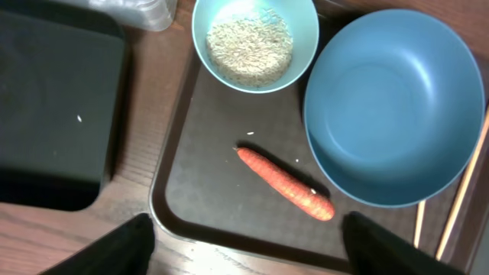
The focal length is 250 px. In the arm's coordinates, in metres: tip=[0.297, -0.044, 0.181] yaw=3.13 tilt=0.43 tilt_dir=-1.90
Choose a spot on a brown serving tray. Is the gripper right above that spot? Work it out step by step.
Brown serving tray: pixel (216, 206)
Where the gripper would land: (222, 159)
Error right in the image ≈ -0.006 m
Error up in the image ≈ -0.055 m
Image right, in the arm's axes = (cos(yaw), sin(yaw)) = (cos(3.13), sin(3.13)) = (-1.000, 0.012)
Image up, in the arm's axes = (-sin(yaw), cos(yaw)) = (-0.012, -1.000)
Move = error right * image right + error up * image up = -0.006 * (-1.000, 0.012) + (-0.055) * (-0.012, -1.000) = (0.007, 0.055) m
New position = tip + move = (0.297, -0.044) + (0.007, 0.055) = (0.304, 0.011) m
Length of the move = sqrt(0.007^2 + 0.055^2) = 0.055 m
Lined up (within 0.02 m)? 0.055 >= 0.02, so no
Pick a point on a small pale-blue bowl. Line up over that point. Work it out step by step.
Small pale-blue bowl: pixel (299, 16)
Where the gripper would land: (222, 159)
Error right in the image ≈ 0.076 m
Error up in the image ≈ 0.149 m
Image right, in the arm's axes = (cos(yaw), sin(yaw)) = (cos(3.13), sin(3.13)) = (-1.000, 0.012)
Image up, in the arm's axes = (-sin(yaw), cos(yaw)) = (-0.012, -1.000)
Move = error right * image right + error up * image up = 0.076 * (-1.000, 0.012) + 0.149 * (-0.012, -1.000) = (-0.078, -0.148) m
New position = tip + move = (0.297, -0.044) + (-0.078, -0.148) = (0.219, -0.192) m
Length of the move = sqrt((-0.078)^2 + (-0.148)^2) = 0.167 m
Lined up before moving (within 0.02 m)? 0.167 >= 0.02, so no
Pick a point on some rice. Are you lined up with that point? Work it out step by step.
Rice: pixel (248, 40)
Where the gripper would land: (222, 159)
Error right in the image ≈ 0.027 m
Error up in the image ≈ 0.127 m
Image right, in the arm's axes = (cos(yaw), sin(yaw)) = (cos(3.13), sin(3.13)) = (-1.000, 0.012)
Image up, in the arm's axes = (-sin(yaw), cos(yaw)) = (-0.012, -1.000)
Move = error right * image right + error up * image up = 0.027 * (-1.000, 0.012) + 0.127 * (-0.012, -1.000) = (-0.029, -0.127) m
New position = tip + move = (0.297, -0.044) + (-0.029, -0.127) = (0.268, -0.171) m
Length of the move = sqrt((-0.029)^2 + (-0.127)^2) = 0.130 m
Lined up (within 0.02 m)? 0.130 >= 0.02, so no
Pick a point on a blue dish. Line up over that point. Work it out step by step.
Blue dish: pixel (394, 100)
Where the gripper would land: (222, 159)
Error right in the image ≈ 0.207 m
Error up in the image ≈ 0.069 m
Image right, in the arm's axes = (cos(yaw), sin(yaw)) = (cos(3.13), sin(3.13)) = (-1.000, 0.012)
Image up, in the arm's axes = (-sin(yaw), cos(yaw)) = (-0.012, -1.000)
Move = error right * image right + error up * image up = 0.207 * (-1.000, 0.012) + 0.069 * (-0.012, -1.000) = (-0.208, -0.067) m
New position = tip + move = (0.297, -0.044) + (-0.208, -0.067) = (0.089, -0.111) m
Length of the move = sqrt((-0.208)^2 + (-0.067)^2) = 0.219 m
Lined up before moving (within 0.02 m)? 0.219 >= 0.02, so no
